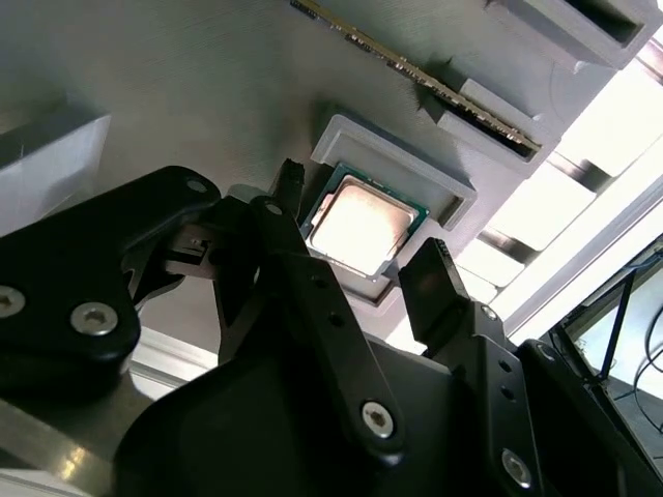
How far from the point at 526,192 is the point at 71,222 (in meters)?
0.153

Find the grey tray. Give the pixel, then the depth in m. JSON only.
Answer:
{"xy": [412, 164], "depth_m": 0.137}

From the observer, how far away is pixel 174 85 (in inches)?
5.36

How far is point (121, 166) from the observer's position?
0.152 metres

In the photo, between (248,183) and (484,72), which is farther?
(248,183)

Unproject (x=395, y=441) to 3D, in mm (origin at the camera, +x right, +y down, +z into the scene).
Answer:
(10, 30, 62)

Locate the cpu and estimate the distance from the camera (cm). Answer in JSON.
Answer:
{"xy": [365, 231], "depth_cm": 14.9}

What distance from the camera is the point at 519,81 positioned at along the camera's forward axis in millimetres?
133

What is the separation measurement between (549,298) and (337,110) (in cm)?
13.3

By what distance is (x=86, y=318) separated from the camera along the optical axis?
63mm

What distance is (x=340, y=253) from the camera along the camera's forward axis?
0.506ft

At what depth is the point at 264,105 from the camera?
0.456 feet

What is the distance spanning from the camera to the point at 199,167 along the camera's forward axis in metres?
0.151

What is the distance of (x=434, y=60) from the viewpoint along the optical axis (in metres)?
0.130

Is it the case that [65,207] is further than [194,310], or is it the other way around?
[194,310]

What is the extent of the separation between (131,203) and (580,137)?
0.152m

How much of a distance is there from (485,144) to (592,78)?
47 mm

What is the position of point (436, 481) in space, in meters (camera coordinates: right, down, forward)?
(0.017, 0.038, 0.065)

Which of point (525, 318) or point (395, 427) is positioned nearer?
point (395, 427)
